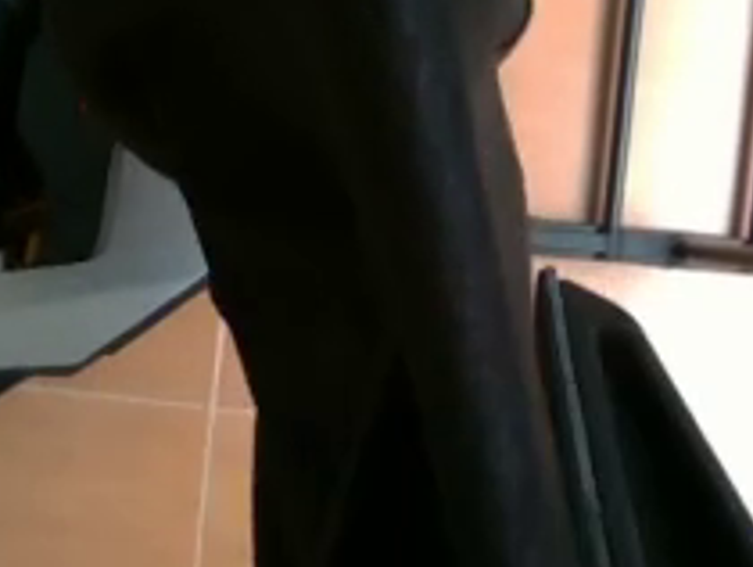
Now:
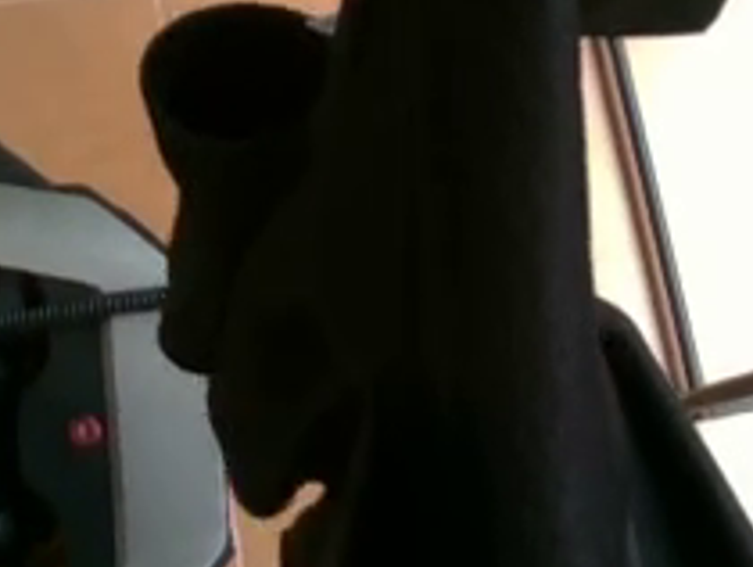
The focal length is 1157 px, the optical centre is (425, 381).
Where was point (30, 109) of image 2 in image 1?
out of view
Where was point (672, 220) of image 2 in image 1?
out of view
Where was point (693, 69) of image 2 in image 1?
out of view
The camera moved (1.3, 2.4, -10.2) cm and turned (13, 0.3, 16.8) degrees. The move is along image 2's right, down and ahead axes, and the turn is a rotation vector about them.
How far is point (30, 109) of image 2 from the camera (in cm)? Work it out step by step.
Match in image 1: out of view, so can't triangulate
Depth ≈ 125.9 cm
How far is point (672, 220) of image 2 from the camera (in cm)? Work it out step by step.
Match in image 1: out of view, so can't triangulate
Depth ≈ 135.3 cm
